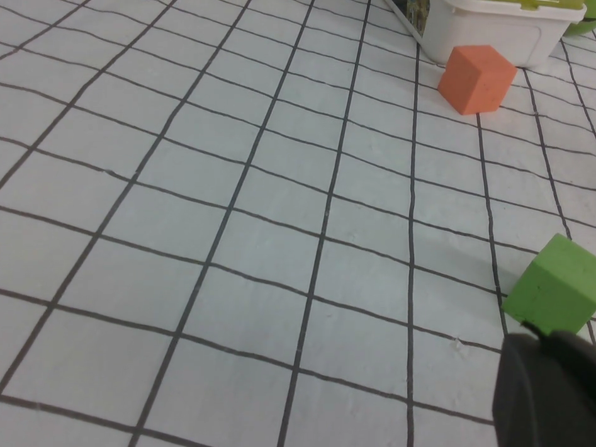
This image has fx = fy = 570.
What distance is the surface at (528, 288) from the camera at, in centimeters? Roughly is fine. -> 27 cm
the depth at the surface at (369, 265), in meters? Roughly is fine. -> 0.29 m
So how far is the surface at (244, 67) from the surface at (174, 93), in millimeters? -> 63 mm
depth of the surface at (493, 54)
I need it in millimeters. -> 412 mm
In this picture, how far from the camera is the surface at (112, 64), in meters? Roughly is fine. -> 0.36 m
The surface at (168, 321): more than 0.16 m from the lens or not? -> Yes
